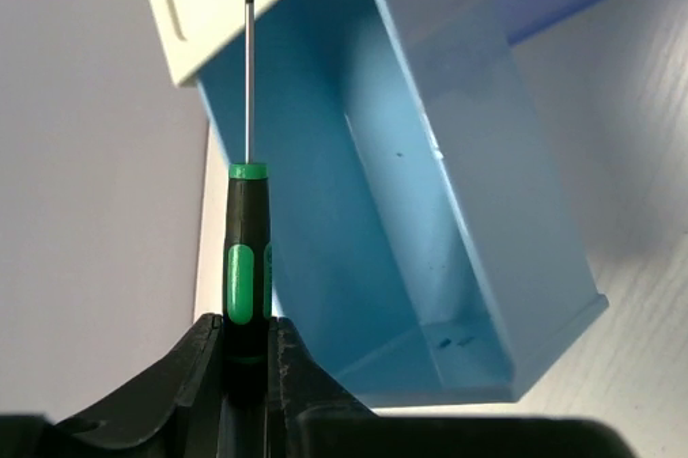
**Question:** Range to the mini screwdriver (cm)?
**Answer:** Roughly 13.6cm

